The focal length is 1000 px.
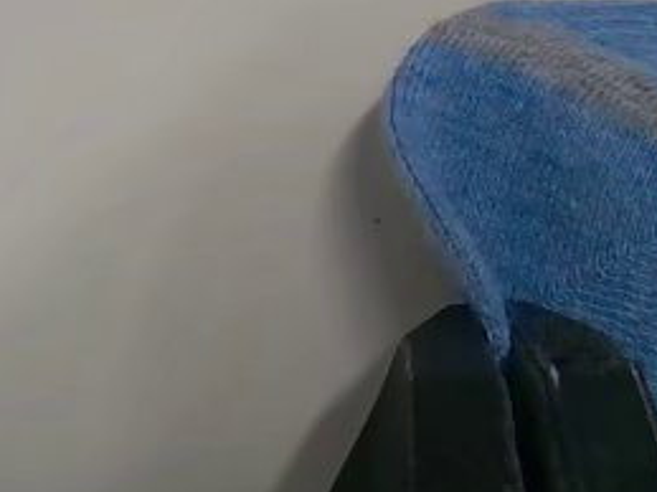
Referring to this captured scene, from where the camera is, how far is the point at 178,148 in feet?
0.391

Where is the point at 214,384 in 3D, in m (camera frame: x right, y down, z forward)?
(-0.012, 0.014, 0.104)

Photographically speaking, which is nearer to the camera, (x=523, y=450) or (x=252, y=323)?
(x=523, y=450)

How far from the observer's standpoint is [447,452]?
69 mm

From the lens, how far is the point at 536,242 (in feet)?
0.326

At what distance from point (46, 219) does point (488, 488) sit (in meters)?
0.066

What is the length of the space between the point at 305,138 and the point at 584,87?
3.5 centimetres

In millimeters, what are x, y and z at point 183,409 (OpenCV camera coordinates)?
(-15, 16, 103)

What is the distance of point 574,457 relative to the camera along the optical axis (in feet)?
0.221

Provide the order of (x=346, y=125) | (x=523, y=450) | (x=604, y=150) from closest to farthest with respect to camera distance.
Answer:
(x=523, y=450)
(x=604, y=150)
(x=346, y=125)

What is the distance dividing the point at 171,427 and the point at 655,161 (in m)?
0.055

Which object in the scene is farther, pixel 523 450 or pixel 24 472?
pixel 24 472

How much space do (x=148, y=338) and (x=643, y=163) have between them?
5.4 centimetres

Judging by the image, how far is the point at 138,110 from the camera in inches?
4.81

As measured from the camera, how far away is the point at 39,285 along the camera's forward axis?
0.109 meters

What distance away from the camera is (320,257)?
0.113 metres

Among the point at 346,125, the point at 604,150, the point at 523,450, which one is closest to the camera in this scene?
the point at 523,450

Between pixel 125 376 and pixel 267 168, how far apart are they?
30 millimetres

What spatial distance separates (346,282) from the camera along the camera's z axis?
0.364 feet

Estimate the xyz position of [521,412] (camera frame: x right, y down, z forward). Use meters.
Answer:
(0.015, 0.013, 0.076)

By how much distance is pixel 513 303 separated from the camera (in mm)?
91

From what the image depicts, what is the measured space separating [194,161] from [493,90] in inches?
1.44
